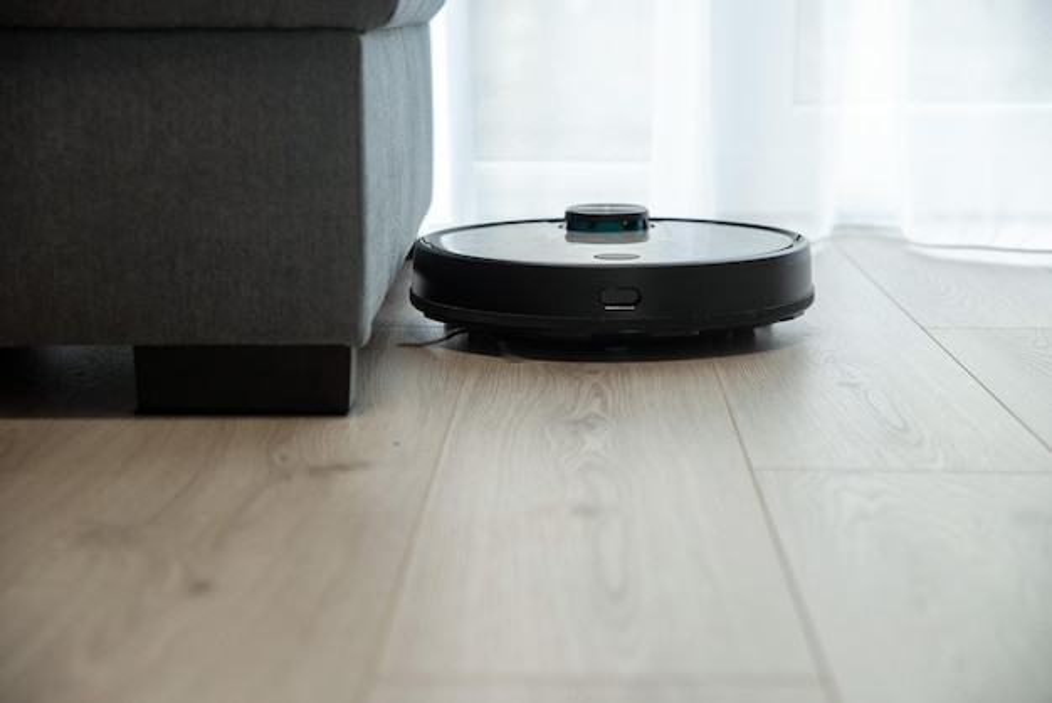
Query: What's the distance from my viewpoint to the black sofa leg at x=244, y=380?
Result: Depth: 1568 mm.
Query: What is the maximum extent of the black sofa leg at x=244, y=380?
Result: Approximately 155 mm.
